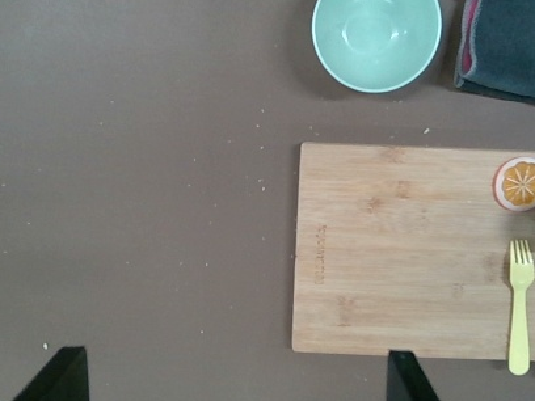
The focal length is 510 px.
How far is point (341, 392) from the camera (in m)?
0.59
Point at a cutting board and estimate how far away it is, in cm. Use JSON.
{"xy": [405, 231], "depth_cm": 54.1}
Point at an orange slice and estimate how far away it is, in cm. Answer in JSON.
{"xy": [522, 181], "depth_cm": 52.3}
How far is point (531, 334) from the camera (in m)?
0.56
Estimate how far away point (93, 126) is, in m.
0.54
